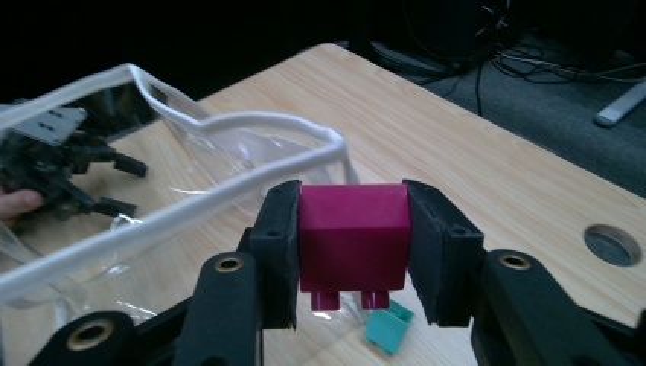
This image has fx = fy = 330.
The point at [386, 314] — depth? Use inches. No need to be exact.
11 inches.
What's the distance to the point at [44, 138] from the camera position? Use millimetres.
311 millimetres.
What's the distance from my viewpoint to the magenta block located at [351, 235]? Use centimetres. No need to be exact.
8 centimetres.
